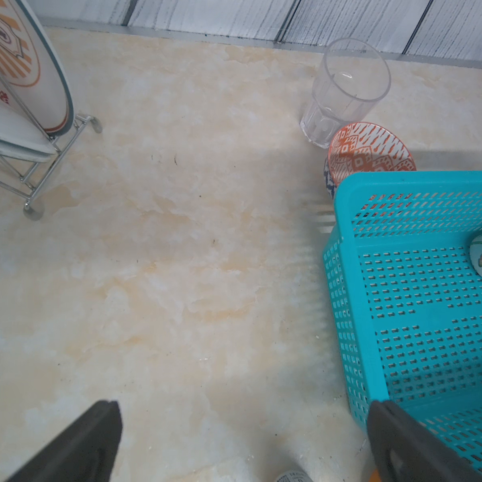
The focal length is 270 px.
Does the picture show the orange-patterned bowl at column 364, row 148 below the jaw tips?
No.

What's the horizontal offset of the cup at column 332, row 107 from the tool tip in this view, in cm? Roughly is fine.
The TCP must translate sideways to align with the cup at column 332, row 107, by 11 cm to the right.

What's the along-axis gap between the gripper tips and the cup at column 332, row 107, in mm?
The fingertips would come level with the cup at column 332, row 107 after a forward move of 286 mm.

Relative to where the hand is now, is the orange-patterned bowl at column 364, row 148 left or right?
To bring the tool in line with the orange-patterned bowl at column 364, row 148, nudge it right.

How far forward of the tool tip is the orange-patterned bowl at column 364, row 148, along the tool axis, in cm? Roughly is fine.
In the pointing direction, the distance still to close between the jaws and the orange-patterned bowl at column 364, row 148 is 30 cm.

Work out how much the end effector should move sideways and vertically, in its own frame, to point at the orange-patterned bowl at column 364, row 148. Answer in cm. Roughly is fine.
To center the orange-patterned bowl at column 364, row 148 on the tool axis, the gripper moves 16 cm to the right and 4 cm up.

